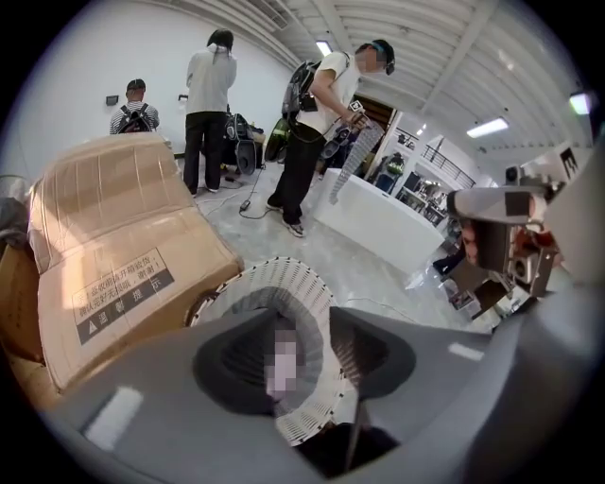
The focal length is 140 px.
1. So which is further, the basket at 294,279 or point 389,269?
Point 389,269
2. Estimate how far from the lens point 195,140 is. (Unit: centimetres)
Approx. 84 centimetres
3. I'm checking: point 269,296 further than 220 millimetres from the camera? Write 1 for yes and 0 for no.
1
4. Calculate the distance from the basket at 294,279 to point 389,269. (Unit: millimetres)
Approx. 1321 millimetres
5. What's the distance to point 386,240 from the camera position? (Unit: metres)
Approx. 1.38 metres
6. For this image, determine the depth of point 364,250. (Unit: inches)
Approx. 58 inches
